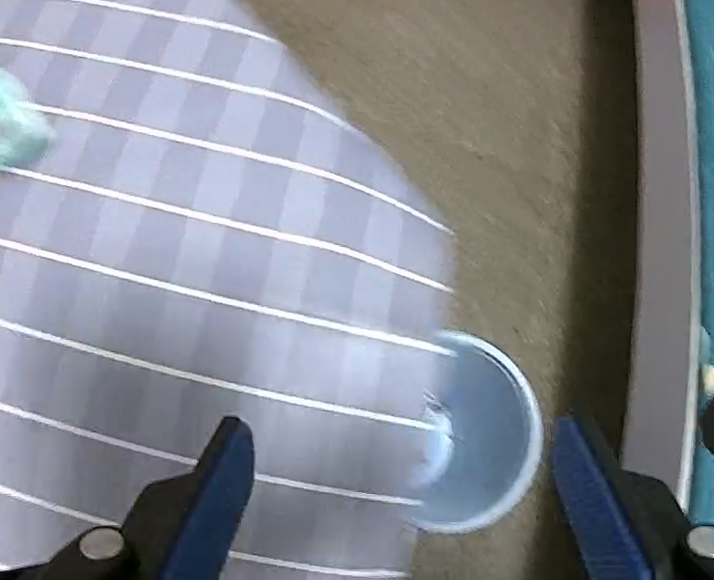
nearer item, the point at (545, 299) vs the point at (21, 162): point at (21, 162)
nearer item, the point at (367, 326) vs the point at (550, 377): point at (367, 326)
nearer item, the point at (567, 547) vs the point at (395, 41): point at (567, 547)
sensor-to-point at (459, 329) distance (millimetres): 1022
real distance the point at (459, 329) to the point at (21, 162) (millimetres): 862
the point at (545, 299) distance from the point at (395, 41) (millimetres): 604
